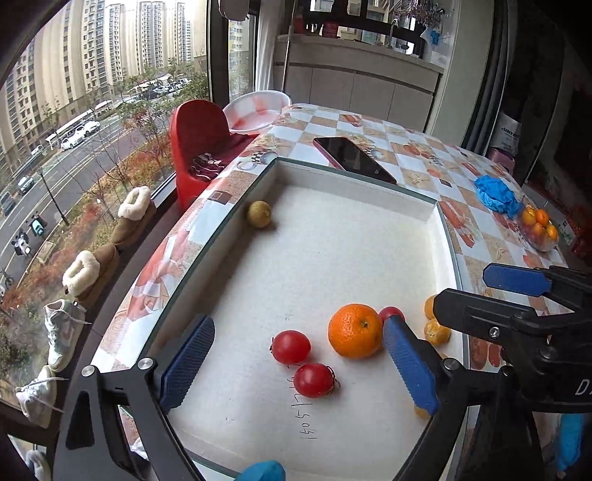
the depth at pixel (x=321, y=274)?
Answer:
It's roughly 19.6 centimetres from the lens.
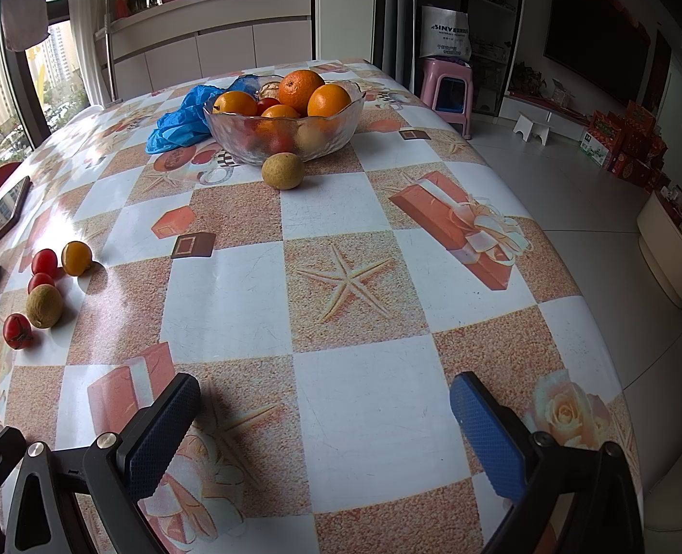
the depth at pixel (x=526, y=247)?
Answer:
It's roughly 16.0 centimetres from the lens.
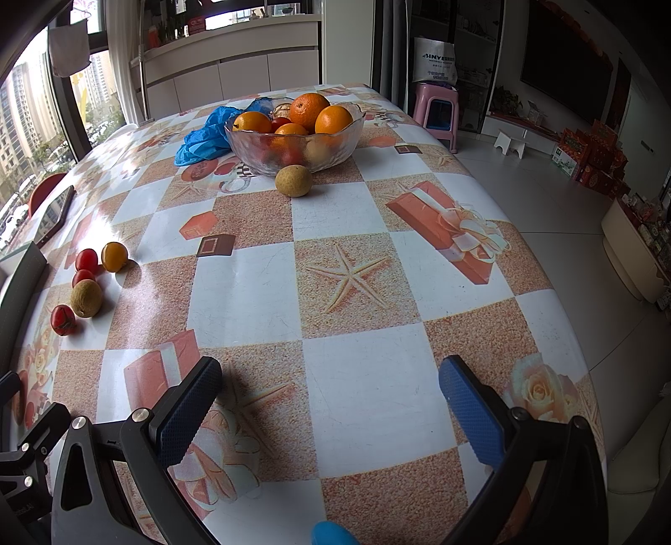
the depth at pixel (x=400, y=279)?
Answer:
It's roughly 14.2 centimetres from the lens.
